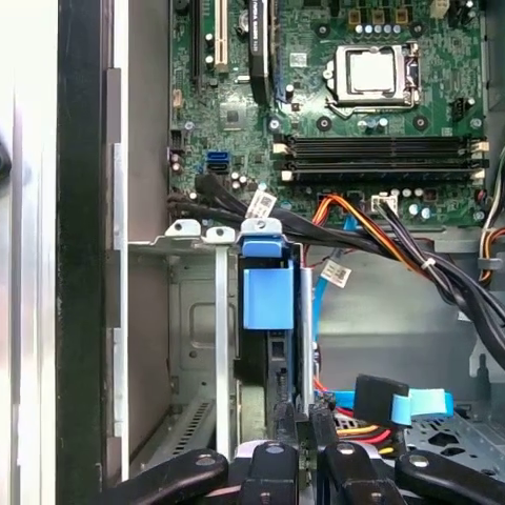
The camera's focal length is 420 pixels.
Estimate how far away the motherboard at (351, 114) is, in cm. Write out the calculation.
Actual size ~ 24.4 cm
Opposite edges: (170, 114), (483, 114)
Size in the image = 483 - 170 = 313 px
Distance from the camera = focal length * actual size / size in the image = 420 * 24.4 / 313 = 32.7 cm
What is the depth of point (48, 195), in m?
0.340
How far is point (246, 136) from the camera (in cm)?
32.2
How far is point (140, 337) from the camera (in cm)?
25.4
